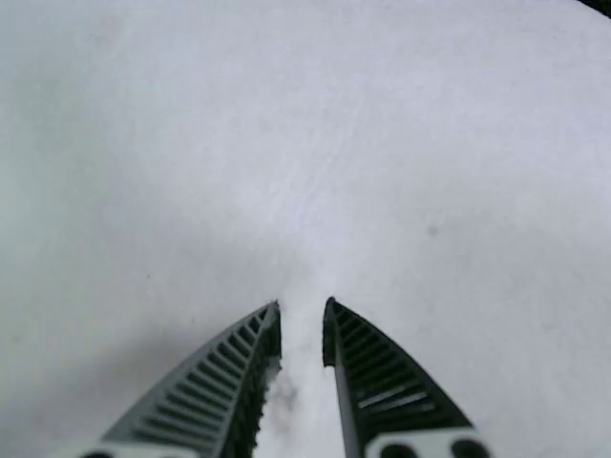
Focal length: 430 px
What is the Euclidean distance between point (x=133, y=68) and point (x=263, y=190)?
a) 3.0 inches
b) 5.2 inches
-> a
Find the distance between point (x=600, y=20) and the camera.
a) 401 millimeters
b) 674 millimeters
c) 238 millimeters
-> c
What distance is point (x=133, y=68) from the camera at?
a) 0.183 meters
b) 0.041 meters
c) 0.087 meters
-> a
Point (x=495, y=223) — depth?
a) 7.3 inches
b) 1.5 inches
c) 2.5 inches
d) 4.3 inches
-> a
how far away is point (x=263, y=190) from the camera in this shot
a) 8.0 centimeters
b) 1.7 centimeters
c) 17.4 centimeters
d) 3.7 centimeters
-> c
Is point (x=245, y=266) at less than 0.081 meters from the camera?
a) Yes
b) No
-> b
